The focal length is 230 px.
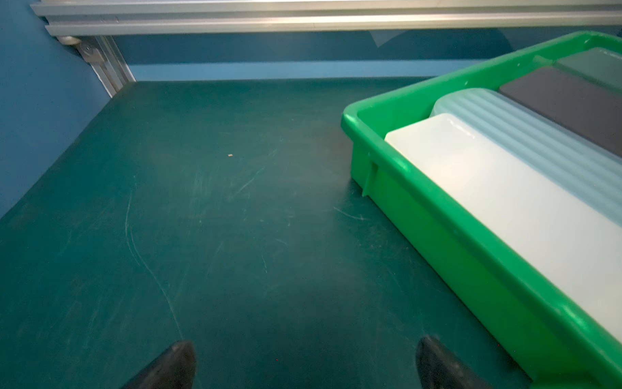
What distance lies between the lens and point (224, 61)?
0.360 m

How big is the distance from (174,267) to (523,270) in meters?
0.204

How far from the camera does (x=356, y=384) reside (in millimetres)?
125

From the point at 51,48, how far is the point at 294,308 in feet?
1.427

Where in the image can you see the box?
(443,237)

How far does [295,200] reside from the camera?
0.675ft

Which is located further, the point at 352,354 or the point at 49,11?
the point at 49,11

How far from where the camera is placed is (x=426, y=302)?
0.152 metres

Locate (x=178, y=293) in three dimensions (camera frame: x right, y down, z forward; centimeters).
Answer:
(-9.2, 6.4, 15.5)

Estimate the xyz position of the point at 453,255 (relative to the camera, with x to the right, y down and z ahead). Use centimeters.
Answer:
(8.8, 3.6, 14.2)

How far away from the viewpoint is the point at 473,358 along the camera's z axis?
130 mm

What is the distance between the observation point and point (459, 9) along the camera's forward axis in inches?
12.37

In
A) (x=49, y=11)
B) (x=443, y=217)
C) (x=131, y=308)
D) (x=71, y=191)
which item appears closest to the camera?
(x=443, y=217)

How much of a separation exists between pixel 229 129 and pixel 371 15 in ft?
0.769

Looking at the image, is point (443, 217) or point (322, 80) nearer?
point (443, 217)

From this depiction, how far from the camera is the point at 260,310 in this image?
0.489ft

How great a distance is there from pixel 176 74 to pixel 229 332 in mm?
386

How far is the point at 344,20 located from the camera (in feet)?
1.011
